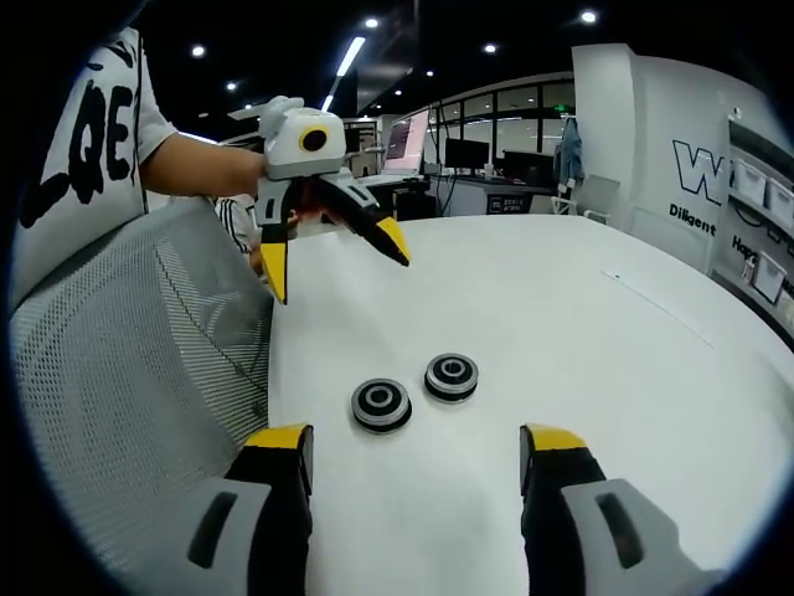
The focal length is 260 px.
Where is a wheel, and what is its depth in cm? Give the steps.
Position in the image: (381, 405)
Opposite edges: (351, 406), (411, 406)
Apparent size = 411 − 351 = 60 px
Real size ≈ 4.3 cm
Depth = focal length × real size ÷ apparent size = 260 × 4.3 ÷ 60 = 18.6 cm
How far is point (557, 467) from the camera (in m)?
0.066
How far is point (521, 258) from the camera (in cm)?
47.0
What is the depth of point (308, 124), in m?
0.179
